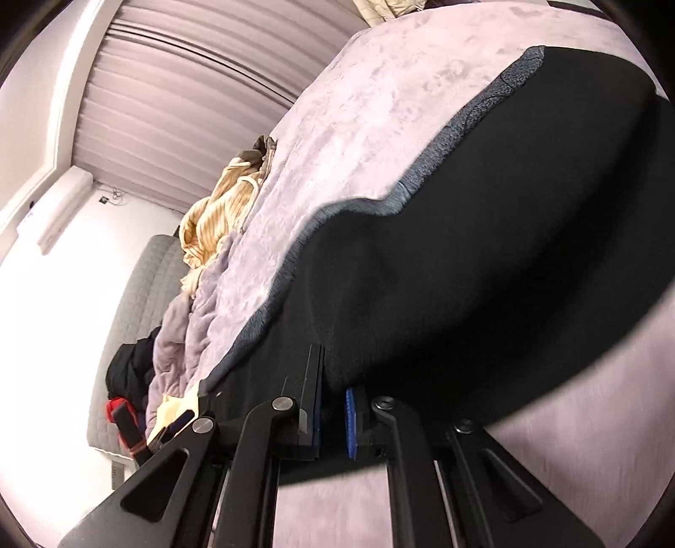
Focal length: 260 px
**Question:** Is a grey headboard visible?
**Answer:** yes

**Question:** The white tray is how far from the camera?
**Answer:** not in frame

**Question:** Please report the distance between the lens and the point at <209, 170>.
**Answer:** approximately 178.1 cm

